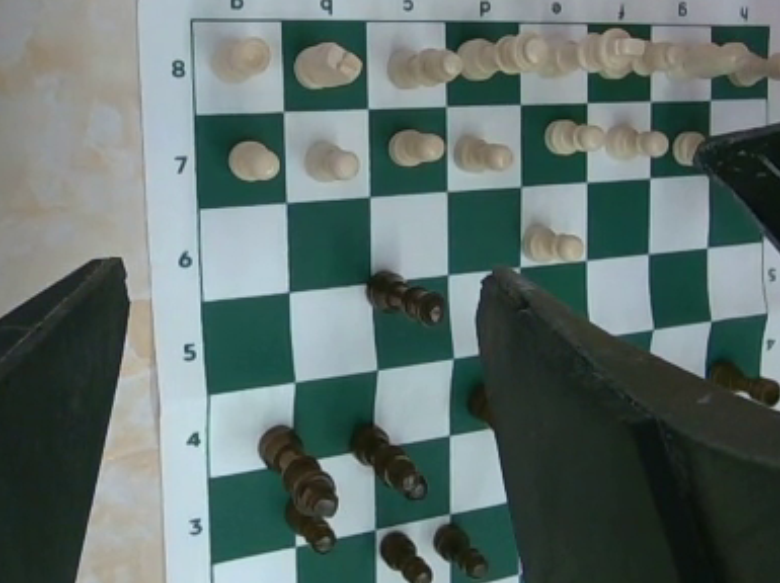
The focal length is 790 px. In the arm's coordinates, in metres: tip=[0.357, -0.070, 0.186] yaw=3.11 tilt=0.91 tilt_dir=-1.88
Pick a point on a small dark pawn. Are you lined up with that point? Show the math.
Small dark pawn: pixel (454, 547)
Spot straight below the gripper: (156, 232)
Offset right in the image ~ 0.131 m
Offset up in the image ~ -0.144 m
Image right, in the arm's axes = (cos(yaw), sin(yaw)) = (cos(3.11), sin(3.11)) = (-1.000, 0.032)
Image up, in the arm's axes = (-sin(yaw), cos(yaw)) = (-0.032, -1.000)
Move = offset right * image right + offset up * image up = 0.131 * (-1.000, 0.032) + (-0.144) * (-0.032, -1.000) = (-0.126, 0.148) m
New position = tip + move = (0.357, -0.070) + (-0.126, 0.148) = (0.231, 0.078) m
Length of the move = sqrt((-0.126)**2 + 0.148**2) = 0.194 m
Lined up (within 0.02 m)? 0.194 >= 0.02, so no
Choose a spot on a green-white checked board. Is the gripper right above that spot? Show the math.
Green-white checked board: pixel (270, 337)
Spot straight below the gripper: (156, 232)
Offset right in the image ~ 0.046 m
Offset up in the image ~ -0.045 m
Image right, in the arm's axes = (cos(yaw), sin(yaw)) = (cos(3.11), sin(3.11)) = (-1.000, 0.032)
Image up, in the arm's axes = (-sin(yaw), cos(yaw)) = (-0.032, -1.000)
Move = offset right * image right + offset up * image up = 0.046 * (-1.000, 0.032) + (-0.045) * (-0.032, -1.000) = (-0.045, 0.046) m
New position = tip + move = (0.357, -0.070) + (-0.045, 0.046) = (0.312, -0.024) m
Length of the move = sqrt((-0.045)**2 + 0.046**2) = 0.064 m
Lined up (within 0.02 m)? 0.064 >= 0.02, so no
